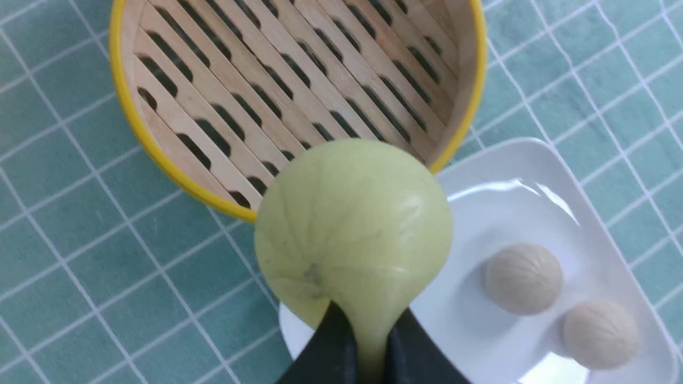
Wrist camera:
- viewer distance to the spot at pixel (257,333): 33.7 cm
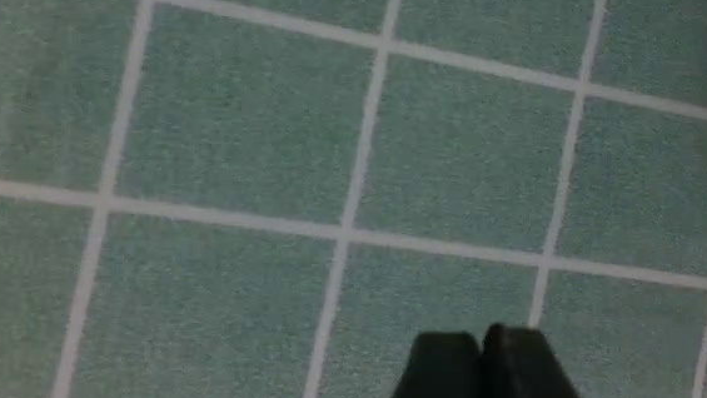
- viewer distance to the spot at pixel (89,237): 21.4 cm
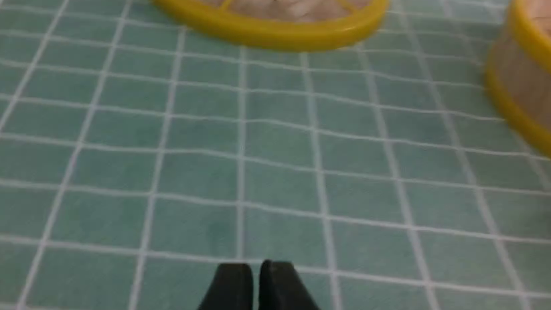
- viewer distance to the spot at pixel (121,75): 41.5 cm
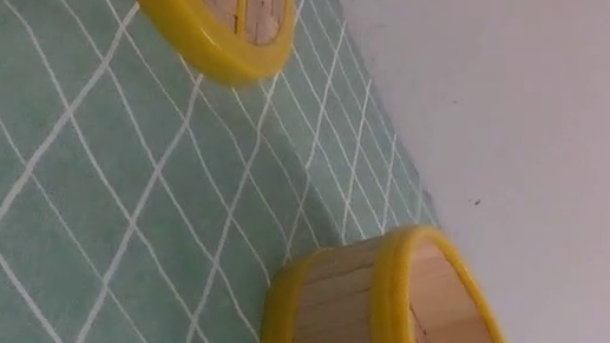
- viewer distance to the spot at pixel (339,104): 71.5 cm
